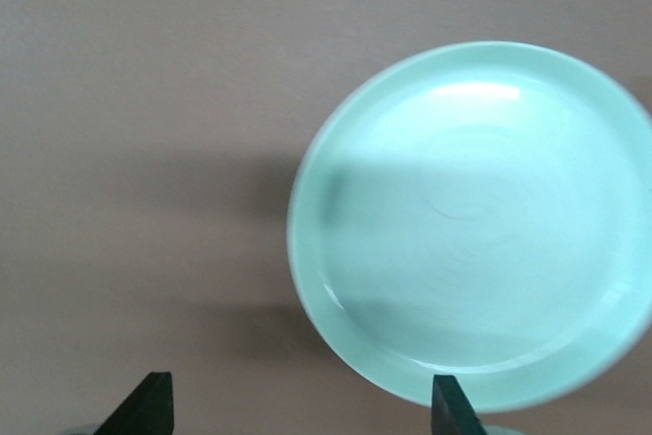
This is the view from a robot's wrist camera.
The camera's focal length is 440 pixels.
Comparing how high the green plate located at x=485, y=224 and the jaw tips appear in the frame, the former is higher.
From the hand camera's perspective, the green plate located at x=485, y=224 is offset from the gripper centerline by 2.1 in up.
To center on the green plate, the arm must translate right.
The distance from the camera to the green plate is 8.9 in.
